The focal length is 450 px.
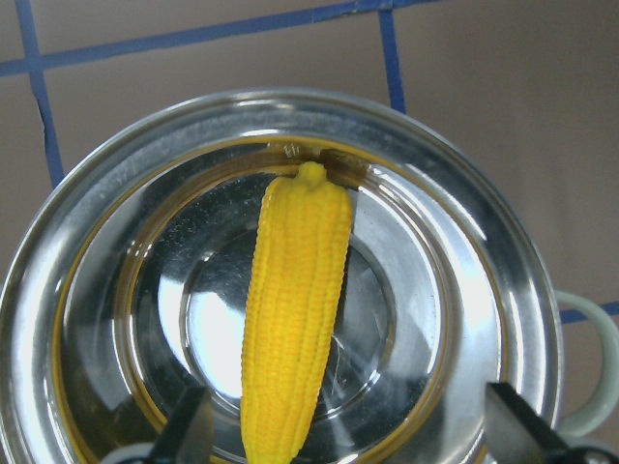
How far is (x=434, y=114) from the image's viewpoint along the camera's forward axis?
30.7 cm

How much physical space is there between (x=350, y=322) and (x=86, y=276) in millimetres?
151

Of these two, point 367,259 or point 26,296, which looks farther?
point 367,259

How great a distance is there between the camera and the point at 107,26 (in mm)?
294

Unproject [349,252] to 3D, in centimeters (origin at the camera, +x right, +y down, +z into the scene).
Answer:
(2.1, 1.5, 27.5)

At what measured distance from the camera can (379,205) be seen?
0.837 feet

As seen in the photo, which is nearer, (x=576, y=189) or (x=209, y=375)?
(x=209, y=375)

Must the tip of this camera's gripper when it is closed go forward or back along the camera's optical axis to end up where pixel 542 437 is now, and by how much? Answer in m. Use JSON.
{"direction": "back", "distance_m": 0.048}

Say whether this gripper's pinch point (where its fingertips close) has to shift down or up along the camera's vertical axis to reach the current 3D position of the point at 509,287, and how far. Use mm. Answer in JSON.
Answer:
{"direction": "up", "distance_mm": 35}

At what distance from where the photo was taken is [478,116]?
0.309 meters

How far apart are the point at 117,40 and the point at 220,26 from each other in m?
0.068

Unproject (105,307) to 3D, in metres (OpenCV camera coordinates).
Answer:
(-0.113, 0.043, 0.241)

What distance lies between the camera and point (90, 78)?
0.294 metres

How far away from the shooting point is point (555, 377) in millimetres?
192

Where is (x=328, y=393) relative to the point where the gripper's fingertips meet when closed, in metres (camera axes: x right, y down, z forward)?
(-0.003, 0.042, 0.118)

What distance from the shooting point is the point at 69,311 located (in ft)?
0.691

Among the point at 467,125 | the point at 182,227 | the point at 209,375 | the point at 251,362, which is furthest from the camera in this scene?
the point at 467,125

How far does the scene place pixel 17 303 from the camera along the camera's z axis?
184 mm

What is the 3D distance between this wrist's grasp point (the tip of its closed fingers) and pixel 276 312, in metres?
0.069

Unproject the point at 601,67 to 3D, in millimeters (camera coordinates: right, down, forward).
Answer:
(198, -112, 308)

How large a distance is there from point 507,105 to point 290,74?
0.151 m

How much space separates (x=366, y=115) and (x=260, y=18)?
156mm

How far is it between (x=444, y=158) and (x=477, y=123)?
0.140m

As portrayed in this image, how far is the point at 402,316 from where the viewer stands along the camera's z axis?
27.1 cm

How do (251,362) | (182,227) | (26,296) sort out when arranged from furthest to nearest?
(182,227) > (251,362) > (26,296)

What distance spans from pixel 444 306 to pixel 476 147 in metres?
0.122
